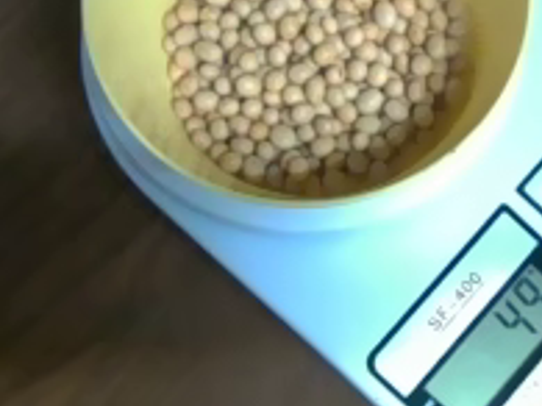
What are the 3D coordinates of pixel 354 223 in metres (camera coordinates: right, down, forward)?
(0.024, 0.006, 0.255)

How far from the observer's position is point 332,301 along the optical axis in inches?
11.07

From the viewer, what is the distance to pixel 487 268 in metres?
0.280

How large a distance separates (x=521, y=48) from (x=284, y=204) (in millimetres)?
75

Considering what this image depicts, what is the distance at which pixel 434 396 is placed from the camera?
0.273 meters

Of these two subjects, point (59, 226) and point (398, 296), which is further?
point (59, 226)

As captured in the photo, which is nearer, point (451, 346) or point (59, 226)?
point (451, 346)

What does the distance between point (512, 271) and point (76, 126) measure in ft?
0.521

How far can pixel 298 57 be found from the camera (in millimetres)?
273

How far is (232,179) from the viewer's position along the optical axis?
0.885 ft

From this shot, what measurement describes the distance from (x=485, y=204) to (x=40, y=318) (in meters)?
0.152

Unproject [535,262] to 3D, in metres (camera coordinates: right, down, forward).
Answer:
(0.084, 0.019, 0.279)

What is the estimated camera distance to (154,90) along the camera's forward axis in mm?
267

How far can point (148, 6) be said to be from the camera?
0.276 m

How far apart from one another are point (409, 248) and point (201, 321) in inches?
2.94

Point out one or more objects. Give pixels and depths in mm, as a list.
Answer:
- bowl (126,51): 260 mm

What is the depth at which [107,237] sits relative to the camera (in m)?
0.317
